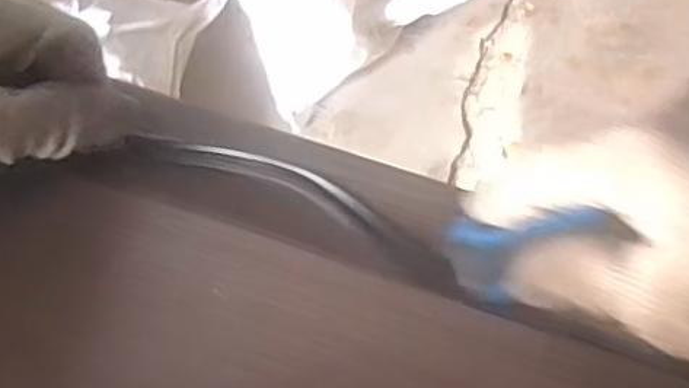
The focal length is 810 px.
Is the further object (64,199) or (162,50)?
(162,50)

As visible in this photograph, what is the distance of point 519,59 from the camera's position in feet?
4.477

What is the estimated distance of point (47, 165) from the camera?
0.302 metres

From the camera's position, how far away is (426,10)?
4.371 ft

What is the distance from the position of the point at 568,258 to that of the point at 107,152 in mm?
169

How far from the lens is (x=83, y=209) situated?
0.983ft

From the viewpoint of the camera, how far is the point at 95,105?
0.300 m

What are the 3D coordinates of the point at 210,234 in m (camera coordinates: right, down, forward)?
(-0.045, 0.013, 0.294)

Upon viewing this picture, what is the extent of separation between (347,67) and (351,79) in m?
0.025

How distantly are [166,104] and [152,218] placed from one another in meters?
0.054

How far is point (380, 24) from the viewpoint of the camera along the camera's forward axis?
134.3 cm

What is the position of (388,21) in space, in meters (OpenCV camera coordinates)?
(0.073, -0.289, 1.338)

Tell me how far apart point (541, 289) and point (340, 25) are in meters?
1.086

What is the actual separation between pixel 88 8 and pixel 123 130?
3.518ft

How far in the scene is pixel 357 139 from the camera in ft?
4.547

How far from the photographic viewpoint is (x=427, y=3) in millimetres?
1326

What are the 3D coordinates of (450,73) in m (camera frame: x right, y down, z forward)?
(0.180, -0.203, 1.350)

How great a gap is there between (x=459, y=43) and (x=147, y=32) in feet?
1.665

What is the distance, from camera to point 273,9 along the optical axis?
133.8 centimetres
